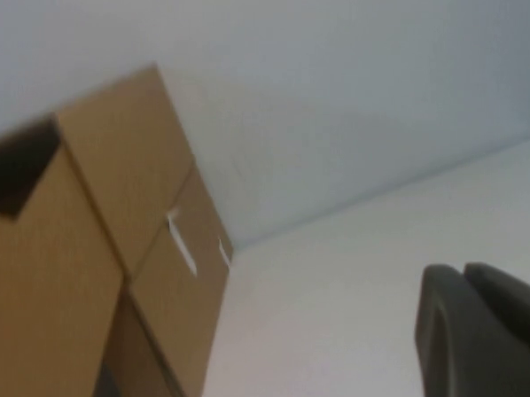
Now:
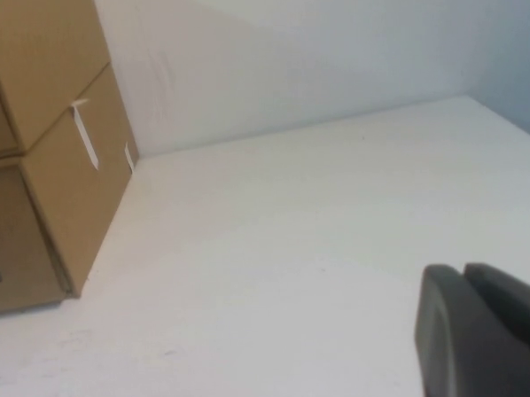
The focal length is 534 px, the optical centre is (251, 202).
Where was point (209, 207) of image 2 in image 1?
[306, 294]
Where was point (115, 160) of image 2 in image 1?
[211, 260]
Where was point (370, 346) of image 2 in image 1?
out of view
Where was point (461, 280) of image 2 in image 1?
on the gripper
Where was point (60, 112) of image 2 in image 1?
[157, 227]
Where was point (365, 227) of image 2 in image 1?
hidden
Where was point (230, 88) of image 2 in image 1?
[309, 171]
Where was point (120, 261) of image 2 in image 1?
[228, 362]
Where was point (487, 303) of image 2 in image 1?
on the gripper
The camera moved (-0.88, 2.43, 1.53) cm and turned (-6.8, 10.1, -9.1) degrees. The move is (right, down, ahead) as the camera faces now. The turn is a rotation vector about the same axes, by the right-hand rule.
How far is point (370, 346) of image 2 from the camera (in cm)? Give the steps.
Match in image 1: out of view, so can't triangulate
Depth ≈ 34.9 cm
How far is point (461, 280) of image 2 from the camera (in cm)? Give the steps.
Match in image 1: it moves with the camera, so can't triangulate
Depth ≈ 9.9 cm
